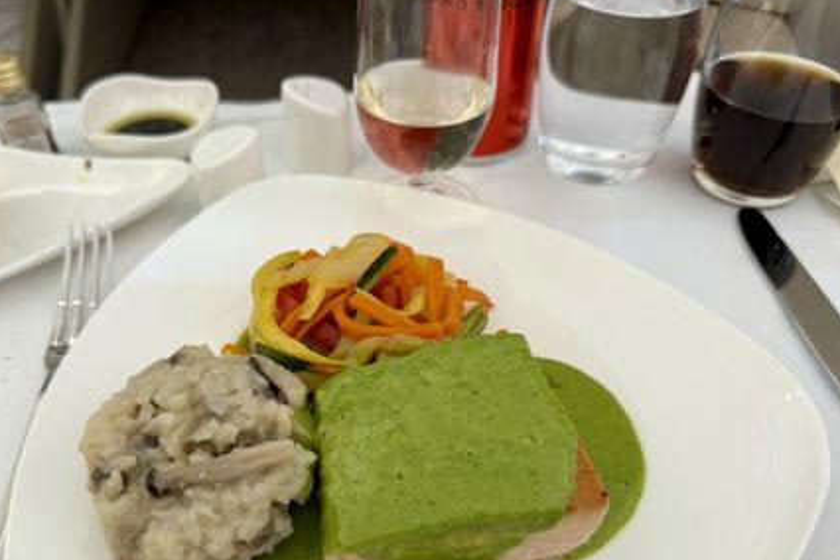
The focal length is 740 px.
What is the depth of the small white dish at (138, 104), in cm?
42.9
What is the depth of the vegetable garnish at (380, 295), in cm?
29.9
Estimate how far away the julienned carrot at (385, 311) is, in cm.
29.3
